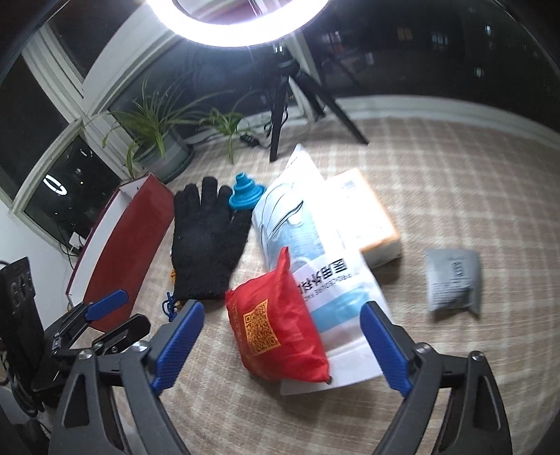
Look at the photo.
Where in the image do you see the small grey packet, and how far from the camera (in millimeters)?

(453, 284), 158 mm

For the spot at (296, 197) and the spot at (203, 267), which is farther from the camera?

The spot at (203, 267)

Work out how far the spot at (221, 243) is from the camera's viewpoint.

288 mm

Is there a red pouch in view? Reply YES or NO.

YES

